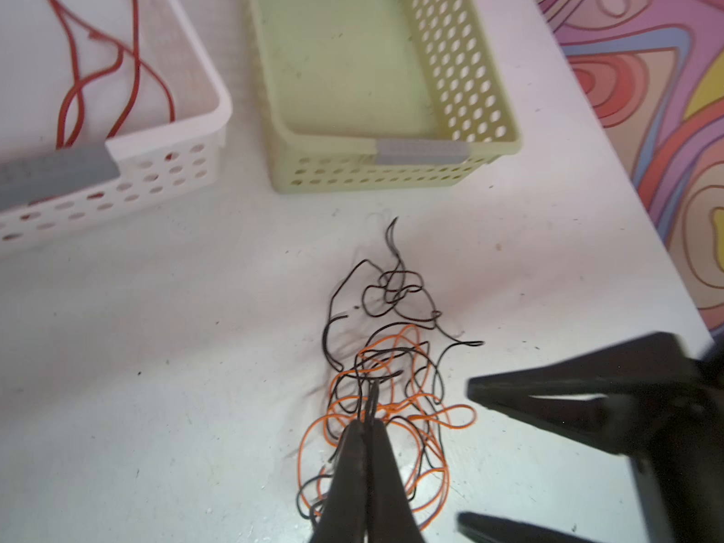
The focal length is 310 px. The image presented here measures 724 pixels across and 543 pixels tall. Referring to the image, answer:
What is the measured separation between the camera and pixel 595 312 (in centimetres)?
36.4

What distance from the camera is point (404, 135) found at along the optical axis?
0.320m

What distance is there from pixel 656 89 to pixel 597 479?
20.64 inches

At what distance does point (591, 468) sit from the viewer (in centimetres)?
30.5

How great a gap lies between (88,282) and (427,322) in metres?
0.251

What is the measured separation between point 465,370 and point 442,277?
82 millimetres

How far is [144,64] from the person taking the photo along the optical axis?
224 millimetres

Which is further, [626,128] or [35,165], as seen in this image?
[626,128]

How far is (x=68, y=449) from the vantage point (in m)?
0.175

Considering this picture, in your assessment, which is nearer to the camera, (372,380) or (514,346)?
(372,380)

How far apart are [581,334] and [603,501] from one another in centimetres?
15.0

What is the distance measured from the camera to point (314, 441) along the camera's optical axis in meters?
0.221

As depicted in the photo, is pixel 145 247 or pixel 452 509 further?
pixel 452 509

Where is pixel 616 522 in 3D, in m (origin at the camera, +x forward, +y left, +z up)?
(0.300, -0.247, -0.227)

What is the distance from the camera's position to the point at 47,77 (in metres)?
0.212

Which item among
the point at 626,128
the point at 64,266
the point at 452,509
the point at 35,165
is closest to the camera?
the point at 35,165

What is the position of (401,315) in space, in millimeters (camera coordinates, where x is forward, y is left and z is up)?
(270, -35, -36)

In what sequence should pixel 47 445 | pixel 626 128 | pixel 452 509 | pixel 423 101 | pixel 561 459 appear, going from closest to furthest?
pixel 47 445
pixel 452 509
pixel 561 459
pixel 423 101
pixel 626 128

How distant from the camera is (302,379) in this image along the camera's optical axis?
0.228 metres

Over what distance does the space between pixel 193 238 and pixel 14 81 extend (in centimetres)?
14.8

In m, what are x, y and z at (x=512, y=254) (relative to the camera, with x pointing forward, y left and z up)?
(0.338, -0.166, 0.018)

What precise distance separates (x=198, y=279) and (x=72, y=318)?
0.234 feet

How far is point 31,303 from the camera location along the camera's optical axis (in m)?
0.184
